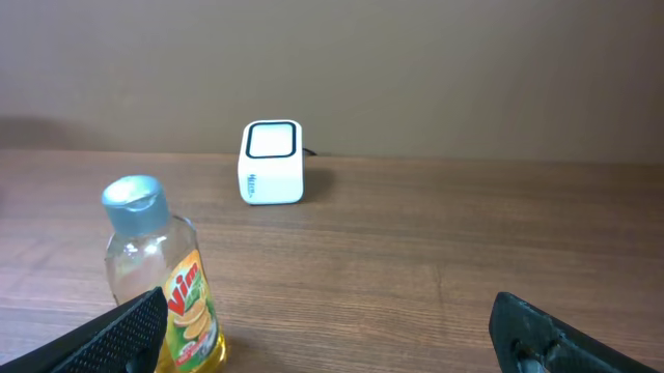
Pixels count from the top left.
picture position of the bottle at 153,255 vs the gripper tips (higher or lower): Higher.
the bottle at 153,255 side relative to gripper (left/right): Left.
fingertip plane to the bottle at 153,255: 3.5 inches.
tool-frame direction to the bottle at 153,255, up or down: Down.
